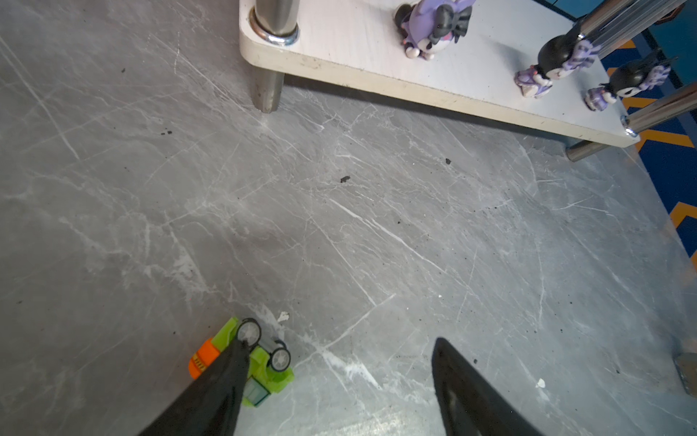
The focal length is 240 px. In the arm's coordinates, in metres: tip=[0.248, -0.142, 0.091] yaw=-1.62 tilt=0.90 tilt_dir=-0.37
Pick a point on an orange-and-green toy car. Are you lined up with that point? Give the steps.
Orange-and-green toy car: pixel (269, 376)
Where the gripper would land, going straight down: (292, 338)
Gap right in the picture ≈ -0.017 m
Gap up in the picture ≈ -0.015 m
Picture right, in the arm's axes = (cos(yaw), sin(yaw)) = (cos(-1.62), sin(-1.62)) = (-0.049, -0.999)
Picture up, in the arm's axes = (-sin(yaw), cos(yaw)) = (0.999, -0.049)
Move = gap right · picture right + gap up · picture up = -0.017 · (-0.049, -0.999) + (-0.015) · (0.999, -0.049) = (-0.014, 0.018) m
Target = tip + move = (0.248, -0.142) + (-0.014, 0.018) = (0.234, -0.124) m
Length of the move = √((-0.014)² + 0.018²) = 0.023 m
Lined up (within 0.02 m)? 0.023 ≥ 0.02, so no
